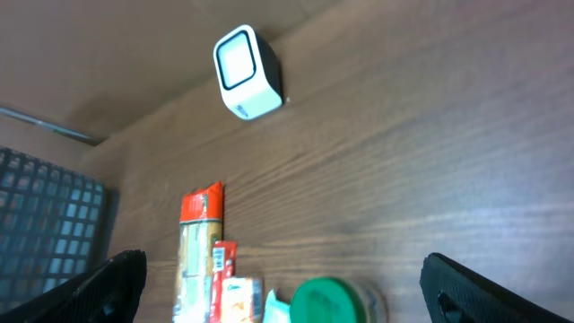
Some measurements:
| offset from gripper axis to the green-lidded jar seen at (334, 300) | 4.2 cm to the right; 14.1 cm down |
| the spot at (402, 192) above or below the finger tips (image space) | above |
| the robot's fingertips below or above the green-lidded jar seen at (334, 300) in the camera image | above |
